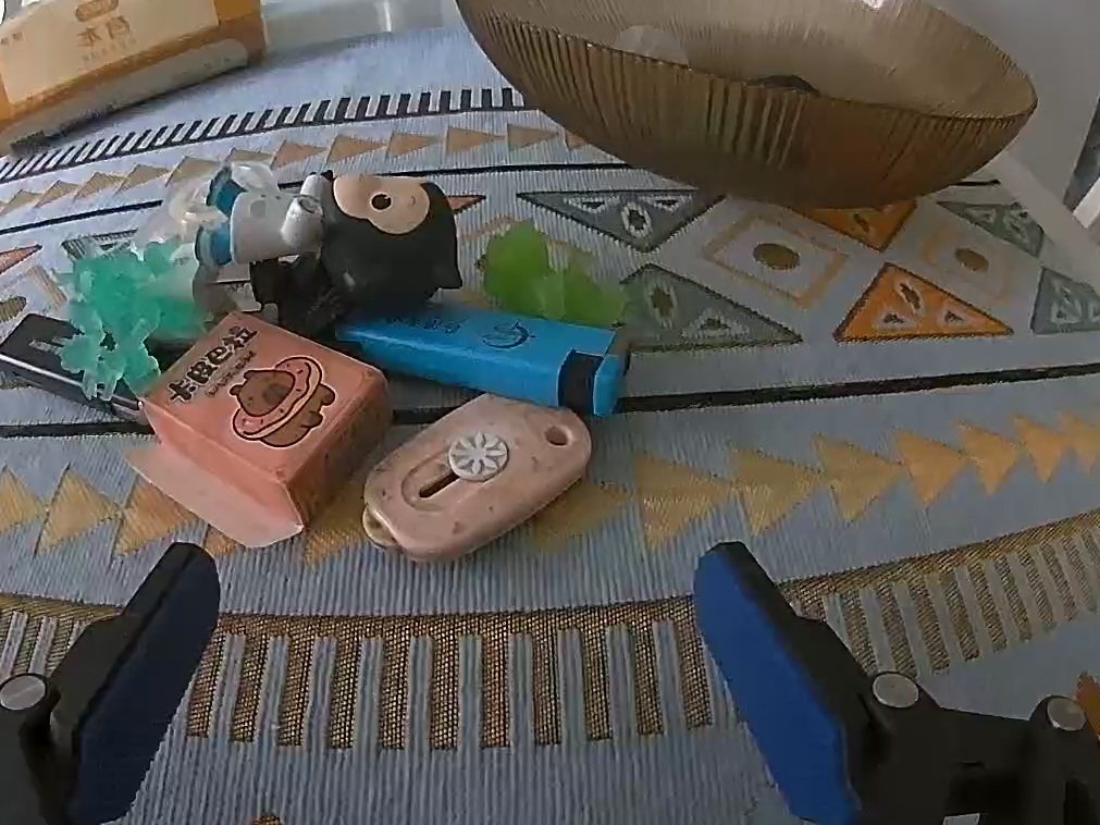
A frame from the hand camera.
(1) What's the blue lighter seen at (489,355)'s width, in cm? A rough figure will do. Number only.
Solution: 2
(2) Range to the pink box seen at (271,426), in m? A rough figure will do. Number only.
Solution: 0.15
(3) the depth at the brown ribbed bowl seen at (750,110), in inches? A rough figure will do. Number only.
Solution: 6
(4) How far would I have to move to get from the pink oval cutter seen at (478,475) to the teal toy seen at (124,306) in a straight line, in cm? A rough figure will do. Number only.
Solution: 11
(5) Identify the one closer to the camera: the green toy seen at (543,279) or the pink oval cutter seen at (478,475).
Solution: pink oval cutter
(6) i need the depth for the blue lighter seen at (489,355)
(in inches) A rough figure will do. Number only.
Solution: 6
